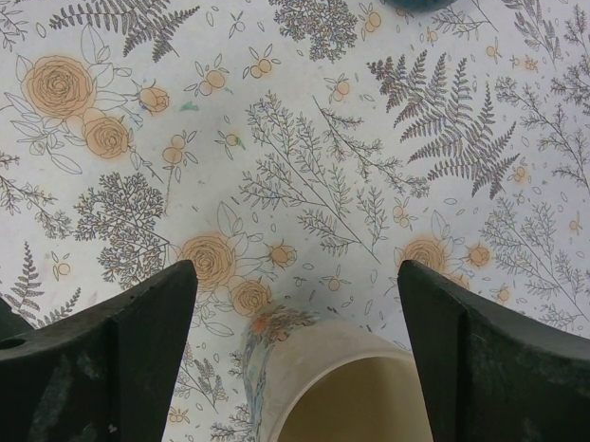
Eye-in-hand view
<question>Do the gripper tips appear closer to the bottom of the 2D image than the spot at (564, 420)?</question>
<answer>No.</answer>
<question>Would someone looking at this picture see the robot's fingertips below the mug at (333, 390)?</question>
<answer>No.</answer>
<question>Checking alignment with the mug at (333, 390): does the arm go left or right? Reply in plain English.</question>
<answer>To grasp the mug at (333, 390), the jaws have to slide right.</answer>
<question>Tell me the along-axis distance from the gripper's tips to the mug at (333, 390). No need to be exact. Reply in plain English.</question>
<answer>Along the tool axis, the mug at (333, 390) sits beyond the tool tip by 14 millimeters.</answer>
